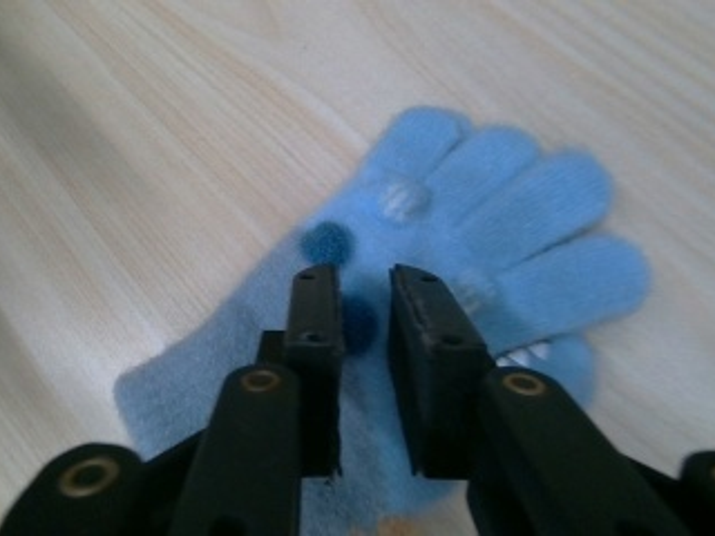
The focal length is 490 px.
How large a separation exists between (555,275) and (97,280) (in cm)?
13.2

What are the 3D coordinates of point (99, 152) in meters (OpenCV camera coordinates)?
(-0.088, -0.039, 0.158)

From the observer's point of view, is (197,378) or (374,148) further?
(374,148)

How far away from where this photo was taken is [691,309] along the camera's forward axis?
131 millimetres

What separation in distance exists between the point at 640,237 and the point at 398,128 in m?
0.071

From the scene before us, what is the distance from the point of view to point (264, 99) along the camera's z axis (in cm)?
15.7

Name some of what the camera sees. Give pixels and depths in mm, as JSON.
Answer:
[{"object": "blue gloves", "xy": [465, 257], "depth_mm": 111}]

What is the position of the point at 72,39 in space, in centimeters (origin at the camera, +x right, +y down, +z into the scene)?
(-10.5, -8.5, 17.0)

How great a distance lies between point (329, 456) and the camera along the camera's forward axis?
0.074 metres

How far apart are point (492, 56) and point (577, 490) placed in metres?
0.135

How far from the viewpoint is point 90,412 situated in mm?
139

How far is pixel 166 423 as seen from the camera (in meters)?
0.111

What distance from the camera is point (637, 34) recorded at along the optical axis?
0.489 feet

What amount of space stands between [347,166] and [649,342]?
0.094 meters

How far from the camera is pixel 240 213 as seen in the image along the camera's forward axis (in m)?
0.148

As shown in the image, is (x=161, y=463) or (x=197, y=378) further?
(x=197, y=378)

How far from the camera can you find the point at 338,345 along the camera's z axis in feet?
0.244

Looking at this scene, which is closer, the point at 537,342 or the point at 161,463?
the point at 161,463
